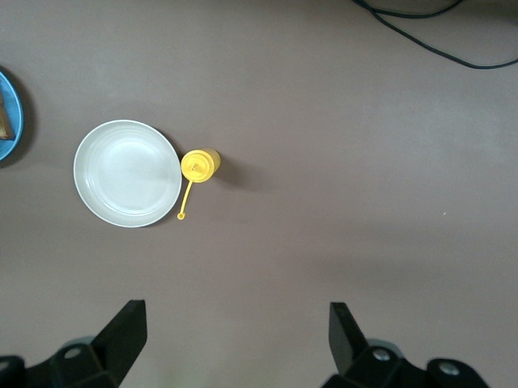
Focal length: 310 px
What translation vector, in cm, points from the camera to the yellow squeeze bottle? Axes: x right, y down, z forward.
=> (-8.5, -4.4, 44.0)
